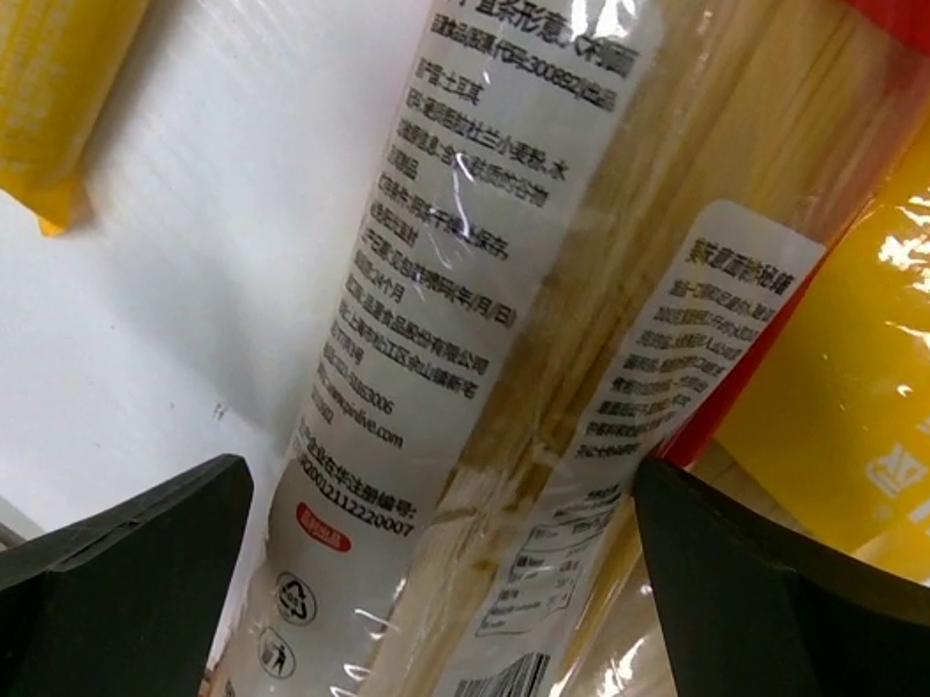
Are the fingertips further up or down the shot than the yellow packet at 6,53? In the shot, the fingertips appear further down.
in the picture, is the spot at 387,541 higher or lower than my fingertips In the picture, the spot at 387,541 appears lower than the fingertips.
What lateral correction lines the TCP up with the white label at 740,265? Probably 0.048 m right.
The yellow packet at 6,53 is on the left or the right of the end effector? left
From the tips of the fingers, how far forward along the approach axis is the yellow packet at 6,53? The yellow packet at 6,53: 0.026 m.
